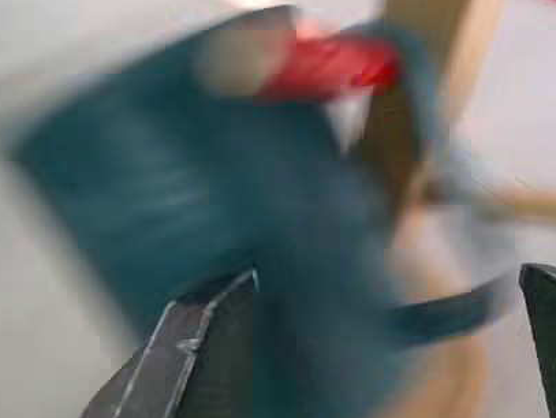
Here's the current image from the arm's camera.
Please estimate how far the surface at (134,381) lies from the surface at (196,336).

0.01 metres

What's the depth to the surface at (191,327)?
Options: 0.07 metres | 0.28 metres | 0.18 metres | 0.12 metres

0.07 metres

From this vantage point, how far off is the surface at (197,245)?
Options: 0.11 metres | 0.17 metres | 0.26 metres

0.11 metres

